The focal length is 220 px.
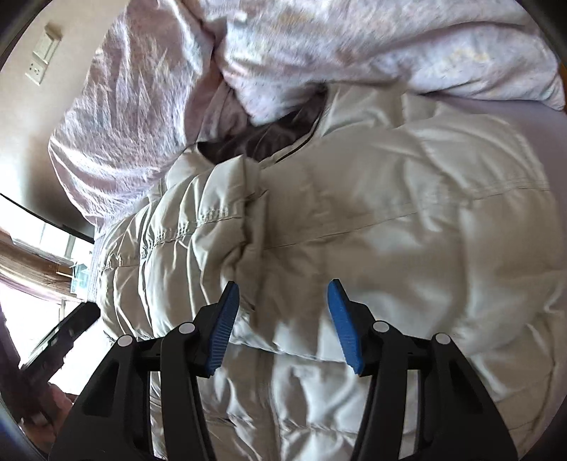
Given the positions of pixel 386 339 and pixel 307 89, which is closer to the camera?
pixel 386 339

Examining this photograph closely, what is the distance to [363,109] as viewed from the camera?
0.19m

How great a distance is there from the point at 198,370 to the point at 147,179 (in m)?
0.36

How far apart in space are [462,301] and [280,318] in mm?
122

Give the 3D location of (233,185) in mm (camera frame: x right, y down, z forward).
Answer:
(-36, -34, 155)

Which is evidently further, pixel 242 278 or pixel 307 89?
pixel 307 89

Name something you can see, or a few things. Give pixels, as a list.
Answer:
- wall socket [36,72]

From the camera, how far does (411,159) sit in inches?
5.21

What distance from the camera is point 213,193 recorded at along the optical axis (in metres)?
0.16

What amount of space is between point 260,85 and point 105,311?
36.2 centimetres

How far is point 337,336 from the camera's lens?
128 mm

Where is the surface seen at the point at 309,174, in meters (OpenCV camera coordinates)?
(0.022, -0.048, 0.178)

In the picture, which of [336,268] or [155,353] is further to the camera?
[336,268]

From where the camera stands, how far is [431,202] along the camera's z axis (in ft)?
0.38

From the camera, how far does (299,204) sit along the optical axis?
0.559 feet

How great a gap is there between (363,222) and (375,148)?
64mm

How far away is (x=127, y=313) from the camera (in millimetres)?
195

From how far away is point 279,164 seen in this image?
0.684ft
